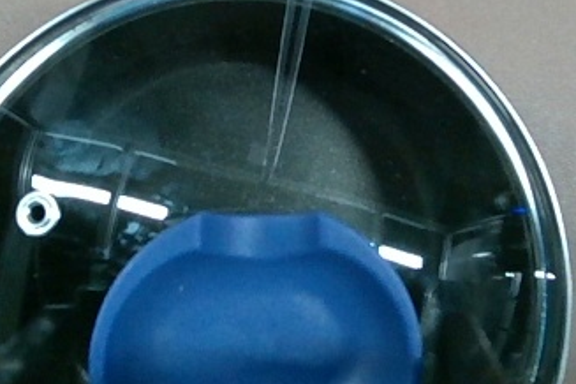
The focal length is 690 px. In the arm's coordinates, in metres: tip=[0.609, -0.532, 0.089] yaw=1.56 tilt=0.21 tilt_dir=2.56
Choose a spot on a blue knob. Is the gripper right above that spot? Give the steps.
Blue knob: at (254, 358)
Spot straight below the gripper: (256, 357)
Gap right in the picture ~ -0.001 m
Gap up in the picture ~ 0.010 m
Picture right, in the arm's axes = (cos(yaw), sin(yaw)) = (cos(1.56), sin(1.56)) = (0.011, 1.000)
Picture up, in the arm's axes = (-sin(yaw), cos(yaw)) = (-1.000, 0.011)
Move = gap right * picture right + gap up * picture up = -0.001 * (0.011, 1.000) + 0.010 * (-1.000, 0.011) = (-0.010, -0.001) m
New position = tip + move = (0.609, -0.532) + (-0.010, -0.001) = (0.599, -0.533) m
Distance to move = sqrt((-0.010)**2 + (-0.001)**2) = 0.010 m
Lined up (within 0.02 m)? 0.010 < 0.02, so yes
